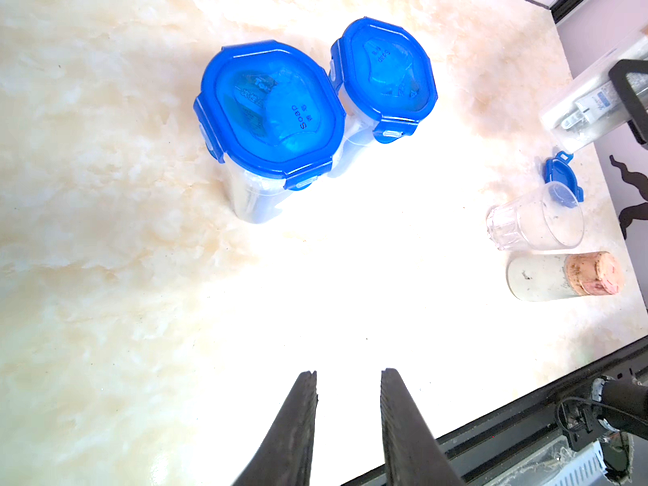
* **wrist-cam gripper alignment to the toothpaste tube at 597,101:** Right: 27.9 cm and up: 7.4 cm.
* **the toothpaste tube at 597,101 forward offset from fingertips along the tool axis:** 26.8 cm.
